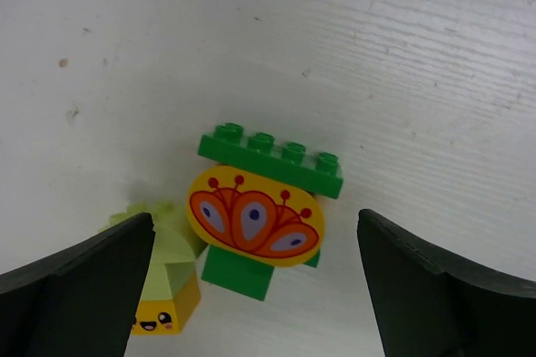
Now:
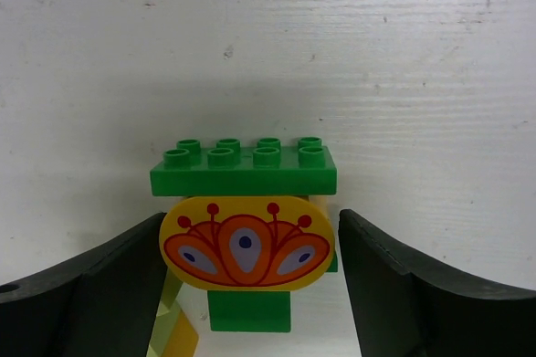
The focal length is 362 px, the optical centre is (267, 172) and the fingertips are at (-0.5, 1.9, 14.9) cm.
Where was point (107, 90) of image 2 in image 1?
[199, 73]
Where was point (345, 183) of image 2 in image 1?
[361, 201]
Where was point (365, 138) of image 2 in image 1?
[392, 172]
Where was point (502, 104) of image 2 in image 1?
[510, 178]
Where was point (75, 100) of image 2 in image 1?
[171, 73]
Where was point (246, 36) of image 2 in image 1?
[323, 64]
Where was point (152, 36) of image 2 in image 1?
[250, 43]
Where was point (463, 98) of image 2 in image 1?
[480, 163]
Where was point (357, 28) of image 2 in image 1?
[411, 84]
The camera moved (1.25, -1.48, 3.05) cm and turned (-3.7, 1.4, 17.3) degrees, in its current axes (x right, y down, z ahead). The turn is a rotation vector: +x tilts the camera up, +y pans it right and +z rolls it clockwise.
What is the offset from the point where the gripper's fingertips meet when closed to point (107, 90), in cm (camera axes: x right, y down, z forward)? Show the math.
Match in image 1: (199, 73)
Lens distortion: small
With the camera's turn undone = (199, 73) rotated by (3.7, -1.4, -17.3) degrees = (158, 74)
Disparity in x = 158 - 107 = 51 px
Pixels from centre = 158 - 267 = -109 px
Depth = (focal length * move right - pixels from centre * move ahead) / disparity = (362 * 1.25 - (-109) * 3.05) / 51 = (452.5 - (-332.45)) / 51 = 784.95 / 51 = 15.4 cm
Right of the camera = (x - centre x) * depth / focal length = (107 - 267) * 15.4 / 362 = -6.8 cm
Down from the camera = (y - centre y) * depth / focal length = (90 - 172) * 15.4 / 362 = -3.5 cm
From the fingertips = (right, down, depth) - fingertips = (-6.8, -3.5, 15.4) - (-0.5, 1.9, 14.9) = (-6.3, -5.4, 0.5) cm
Would closing now pinch that exact spot? no
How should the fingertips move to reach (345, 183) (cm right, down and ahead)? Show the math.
Match in image 1: (361, 201)
Lens distortion: small
With the camera's turn undone = (361, 201) rotated by (3.7, -1.4, -17.3) degrees = (353, 150)
Disparity in y = 150 - 183 = -33 px
Pixels from centre = 150 - 172 = -22 px
Depth = (focal length * move down - pixels from centre * move ahead) / disparity = (362 * (-1.48) - (-22) * 3.05) / (-33) = (-535.76 - (-67.1)) / (-33) = -468.66 / (-33) = 14.2 cm
Right of the camera = (x - centre x) * depth / focal length = (345 - 267) * 14.2 / 362 = 3.1 cm
Down from the camera = (y - centre y) * depth / focal length = (183 - 172) * 14.2 / 362 = 0.4 cm
From the fingertips = (right, down, depth) - fingertips = (3.1, 0.4, 14.2) - (-0.5, 1.9, 14.9) = (3.6, -1.5, -0.7) cm
Would closing now pinch that exact spot? maybe
